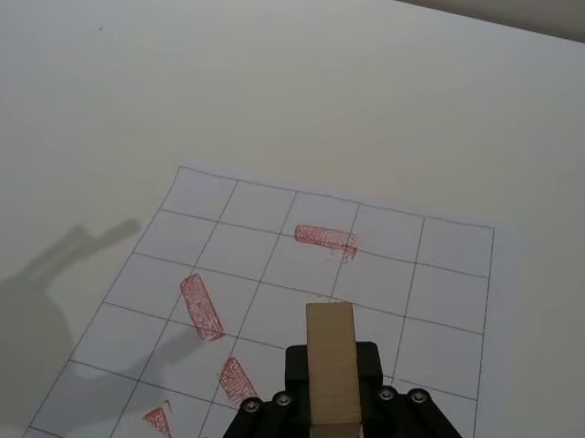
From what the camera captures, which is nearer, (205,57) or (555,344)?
(555,344)

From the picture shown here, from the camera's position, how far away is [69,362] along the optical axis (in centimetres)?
22.6

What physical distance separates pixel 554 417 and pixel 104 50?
0.40m

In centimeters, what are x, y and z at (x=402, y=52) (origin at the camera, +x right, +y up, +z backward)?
(8.6, 13.0, -35.6)

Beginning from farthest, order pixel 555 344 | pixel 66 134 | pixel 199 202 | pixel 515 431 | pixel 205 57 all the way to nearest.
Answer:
pixel 205 57 → pixel 66 134 → pixel 199 202 → pixel 555 344 → pixel 515 431

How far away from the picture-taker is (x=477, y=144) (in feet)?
0.97

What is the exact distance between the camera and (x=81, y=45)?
38.9 cm

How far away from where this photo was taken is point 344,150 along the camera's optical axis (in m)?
0.30

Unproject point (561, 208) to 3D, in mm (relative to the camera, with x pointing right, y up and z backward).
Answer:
(161, 7, -262)

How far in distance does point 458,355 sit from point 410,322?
0.093 feet

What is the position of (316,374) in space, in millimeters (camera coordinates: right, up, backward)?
(9, -56, -160)

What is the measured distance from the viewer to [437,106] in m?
0.32

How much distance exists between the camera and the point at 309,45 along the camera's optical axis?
0.37m

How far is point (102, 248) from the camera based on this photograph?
0.874 ft

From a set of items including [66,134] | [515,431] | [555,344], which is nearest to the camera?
[515,431]

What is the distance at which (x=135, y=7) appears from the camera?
1.368 feet

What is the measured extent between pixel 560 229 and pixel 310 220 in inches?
5.71

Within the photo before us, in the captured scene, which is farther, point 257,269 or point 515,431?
point 257,269

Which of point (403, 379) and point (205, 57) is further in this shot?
point (205, 57)

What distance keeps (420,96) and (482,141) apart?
0.189 feet

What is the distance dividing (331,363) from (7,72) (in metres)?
0.36

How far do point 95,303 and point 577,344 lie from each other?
250 millimetres

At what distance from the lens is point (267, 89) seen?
1.116ft
